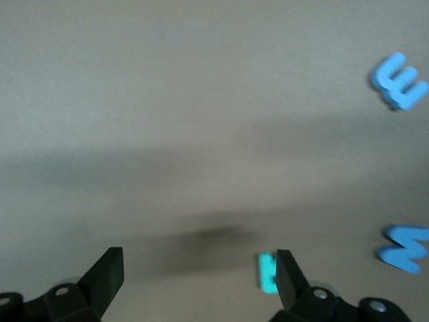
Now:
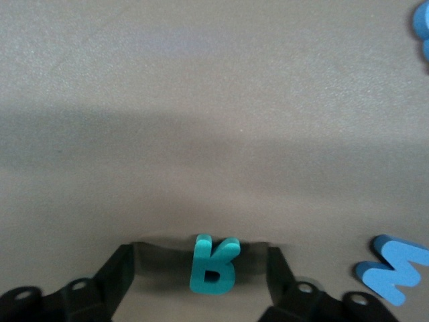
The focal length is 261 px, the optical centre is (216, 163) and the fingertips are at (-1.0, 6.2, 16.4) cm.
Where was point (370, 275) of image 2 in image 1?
[388, 255]
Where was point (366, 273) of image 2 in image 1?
[385, 254]
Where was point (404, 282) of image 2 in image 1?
[415, 256]
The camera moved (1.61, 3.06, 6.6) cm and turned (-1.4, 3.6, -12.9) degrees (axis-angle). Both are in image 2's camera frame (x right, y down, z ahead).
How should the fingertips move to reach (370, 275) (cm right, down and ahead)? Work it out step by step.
In image 1: (388, 255)
Lens distortion: small
Without the rotation = (388, 255) rotated by (1.4, -3.6, 12.9) degrees = (341, 277)
Shift in x = 341 - 370 = -29 px
Pixels from centre = 341 - 216 = 125 px
Depth = (focal length * move right - pixels from centre * move ahead) / shift = (261 * 1.61 - 125 * 6.6) / (-29) = (420.21 - 825) / (-29) = -404.79 / (-29) = 14.0 cm
Right of the camera ~ 8.4 cm
Down from the camera ~ 6.1 cm
Offset = (right, down, depth) - fingertips = (8.4, 6.1, 14.0) - (-1.0, 6.2, 16.4) = (9.4, -0.1, -2.4) cm
Would closing now pinch that exact spot? no
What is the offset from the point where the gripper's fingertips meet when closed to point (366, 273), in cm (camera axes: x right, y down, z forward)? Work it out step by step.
In image 1: (385, 254)
Lens distortion: small
Without the rotation = (385, 254) rotated by (1.4, -3.6, 12.9) degrees = (339, 276)
Shift in x = 339 - 366 = -27 px
Pixels from centre = 339 - 216 = 123 px
Depth = (focal length * move right - pixels from centre * move ahead) / shift = (261 * 1.61 - 123 * 6.6) / (-27) = (420.21 - 811.8) / (-27) = -391.59 / (-27) = 14.5 cm
Right of the camera ~ 8.5 cm
Down from the camera ~ 6.2 cm
Offset = (right, down, depth) - fingertips = (8.5, 6.2, 14.5) - (-1.0, 6.2, 16.4) = (9.5, 0.0, -1.9) cm
Would closing now pinch that exact spot? no
